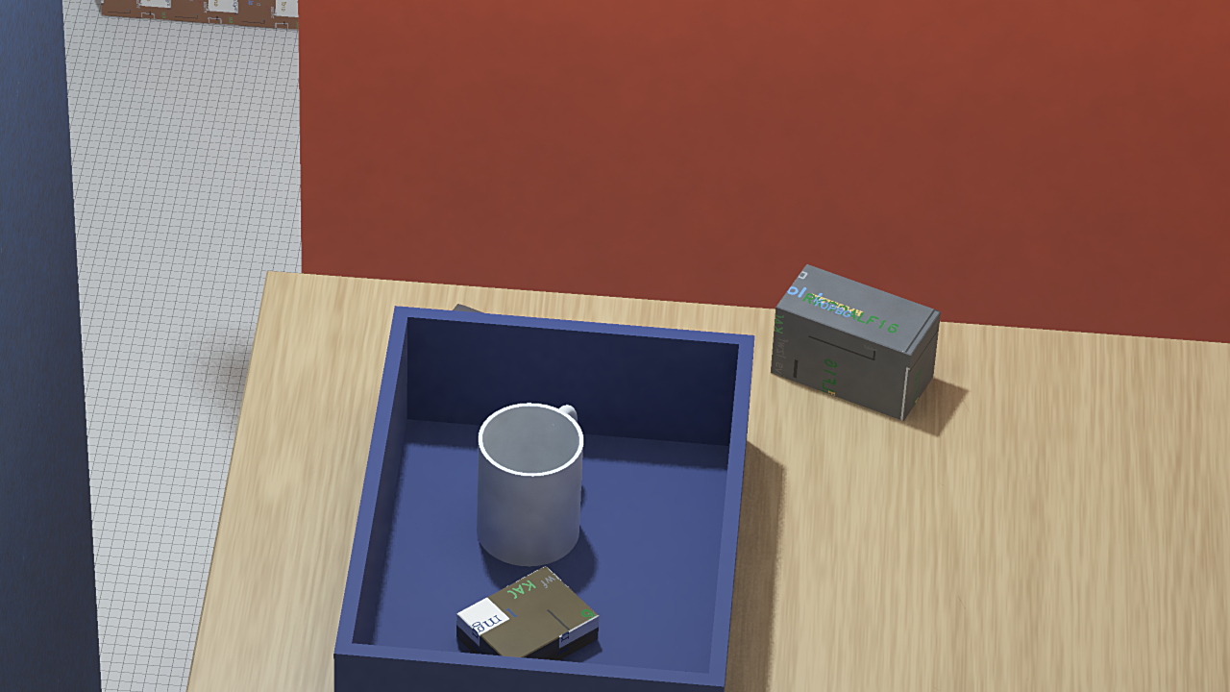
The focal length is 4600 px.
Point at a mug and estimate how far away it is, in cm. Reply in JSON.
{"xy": [529, 483], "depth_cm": 369.8}
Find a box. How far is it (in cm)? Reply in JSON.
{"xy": [529, 620], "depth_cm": 367.7}
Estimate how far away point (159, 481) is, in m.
4.747
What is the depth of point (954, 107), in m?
4.241
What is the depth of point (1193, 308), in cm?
438.7
